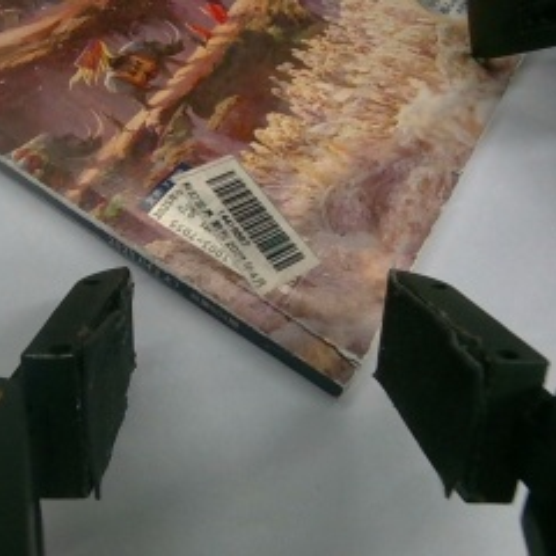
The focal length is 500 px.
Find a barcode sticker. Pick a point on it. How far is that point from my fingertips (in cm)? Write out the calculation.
Where the fingertips would meet: pixel (254, 307), depth ≈ 11.2 cm
Barcode sticker: pixel (237, 218), depth ≈ 12.5 cm
Forward = object depth − fingertip depth = 12.5 − 11.2 = 1.3 cm
Right of the fingertips ≈ -0.3 cm
Down from the fingertips ≈ -2.1 cm
Total distance = √(forward² + right² + down²) = √(1.3² + (-0.3)² + (-2.1)²) = 2.5 cm
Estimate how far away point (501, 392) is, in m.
0.064
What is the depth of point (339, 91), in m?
0.151
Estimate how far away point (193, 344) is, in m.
0.116
